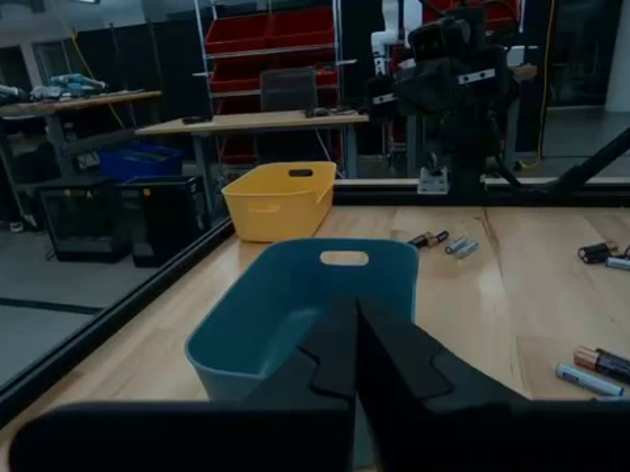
Measured from the fingertips, the bin at 286,315 is 32.4 centimeters away.
